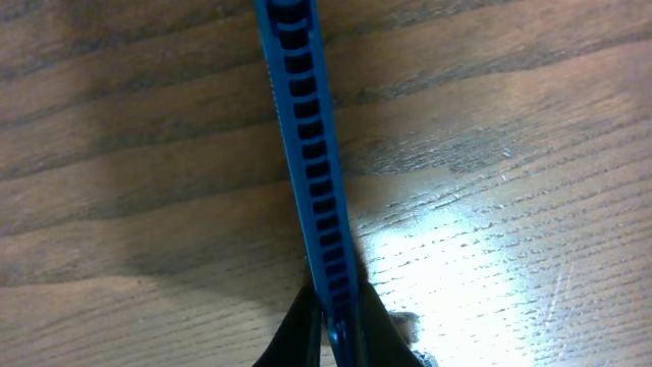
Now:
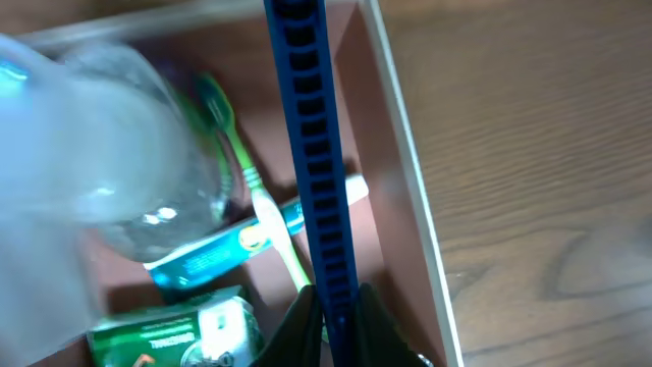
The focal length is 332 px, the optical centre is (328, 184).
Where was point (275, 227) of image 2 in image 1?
out of view
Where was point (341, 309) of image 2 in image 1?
on the gripper
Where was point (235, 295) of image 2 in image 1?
out of view
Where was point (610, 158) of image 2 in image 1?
out of view
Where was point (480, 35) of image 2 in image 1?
out of view
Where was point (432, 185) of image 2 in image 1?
out of view
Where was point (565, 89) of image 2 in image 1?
out of view
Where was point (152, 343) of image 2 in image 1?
out of view
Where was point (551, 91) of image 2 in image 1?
out of view
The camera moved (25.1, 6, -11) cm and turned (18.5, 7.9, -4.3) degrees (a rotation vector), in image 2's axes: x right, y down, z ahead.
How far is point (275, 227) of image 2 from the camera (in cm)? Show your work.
In image 1: out of view, so can't triangulate
Depth: about 19.6 cm
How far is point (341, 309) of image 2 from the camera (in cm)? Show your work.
In image 1: it moves with the camera, so can't triangulate
Depth: about 8.3 cm
